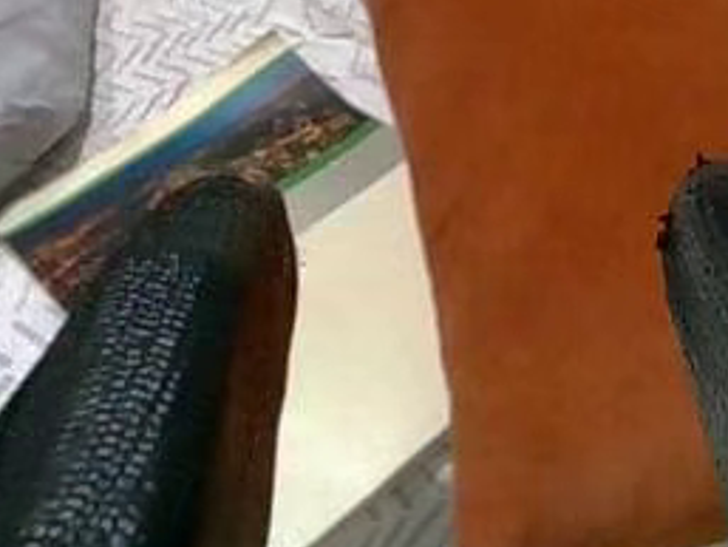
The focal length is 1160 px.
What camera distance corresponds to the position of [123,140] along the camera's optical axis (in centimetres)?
67.4

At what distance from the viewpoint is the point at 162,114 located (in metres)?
0.683

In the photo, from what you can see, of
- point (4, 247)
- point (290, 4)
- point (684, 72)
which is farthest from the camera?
point (290, 4)

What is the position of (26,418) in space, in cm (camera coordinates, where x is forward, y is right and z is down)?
(6.8, -1.9, 0.8)

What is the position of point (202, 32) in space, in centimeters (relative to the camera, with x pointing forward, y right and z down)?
(76.1, -10.8, -16.1)

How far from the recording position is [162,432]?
0.217 feet

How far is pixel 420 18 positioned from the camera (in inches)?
22.68

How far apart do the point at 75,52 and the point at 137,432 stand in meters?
0.725

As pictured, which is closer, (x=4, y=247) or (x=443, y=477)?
(x=443, y=477)

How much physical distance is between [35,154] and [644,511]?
42.1 cm

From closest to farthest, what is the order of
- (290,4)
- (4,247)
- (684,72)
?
1. (684,72)
2. (4,247)
3. (290,4)

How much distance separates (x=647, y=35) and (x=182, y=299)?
445mm

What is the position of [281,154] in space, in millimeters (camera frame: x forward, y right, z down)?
(637, -45, -66)

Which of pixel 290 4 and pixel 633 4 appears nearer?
pixel 633 4

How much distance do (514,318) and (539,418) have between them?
0.042 metres

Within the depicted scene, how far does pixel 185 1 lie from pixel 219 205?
743 millimetres

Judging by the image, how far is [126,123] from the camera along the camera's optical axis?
2.302 ft

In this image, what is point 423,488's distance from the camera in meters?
0.505

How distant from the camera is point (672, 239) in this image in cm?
10.4

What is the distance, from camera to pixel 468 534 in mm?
387

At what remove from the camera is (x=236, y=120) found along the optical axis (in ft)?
2.188

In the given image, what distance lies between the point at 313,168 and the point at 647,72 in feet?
0.688
